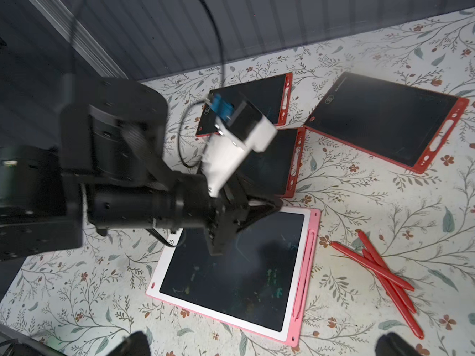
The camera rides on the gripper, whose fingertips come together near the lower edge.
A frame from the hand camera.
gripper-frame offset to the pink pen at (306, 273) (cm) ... right: 5.5 / down: 14.3 / forward: 20.9
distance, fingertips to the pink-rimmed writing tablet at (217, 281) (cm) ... 30.8
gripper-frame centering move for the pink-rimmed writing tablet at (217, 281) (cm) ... left: 8.3 / down: 18.2
